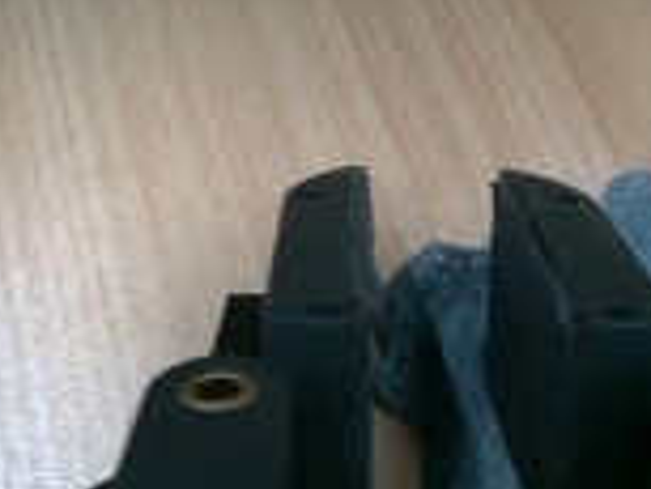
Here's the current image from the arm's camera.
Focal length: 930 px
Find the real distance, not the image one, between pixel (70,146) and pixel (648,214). Close to 0.078m.
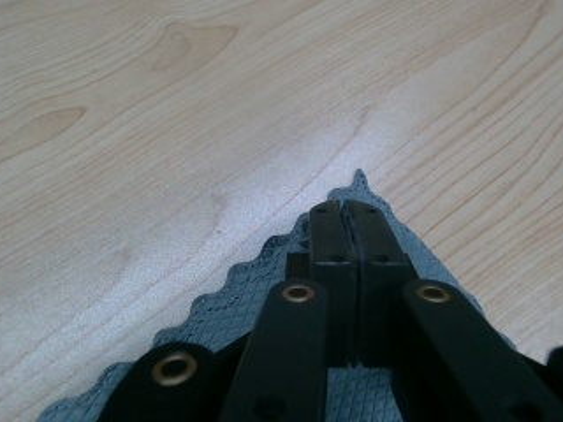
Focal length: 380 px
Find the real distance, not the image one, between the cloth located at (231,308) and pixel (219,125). Close to 0.072m.
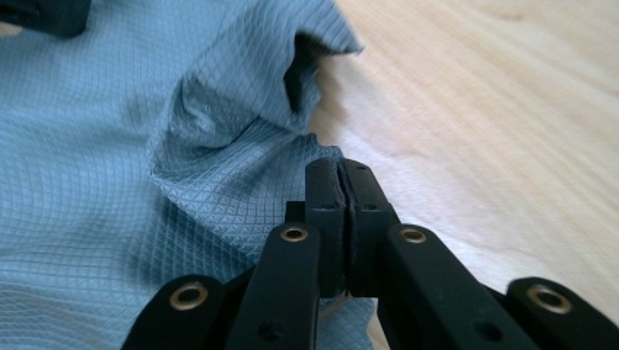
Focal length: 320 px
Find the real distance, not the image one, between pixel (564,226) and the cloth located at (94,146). Close to 0.181m.
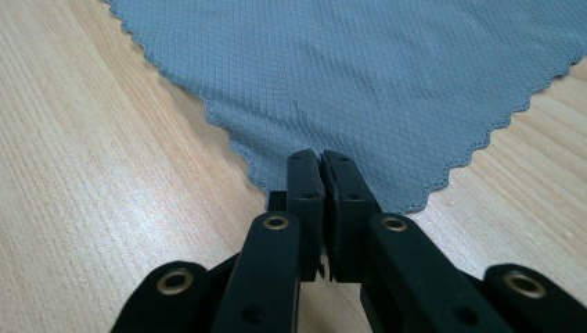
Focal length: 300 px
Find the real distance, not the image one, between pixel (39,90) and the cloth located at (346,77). Close to 0.136m.
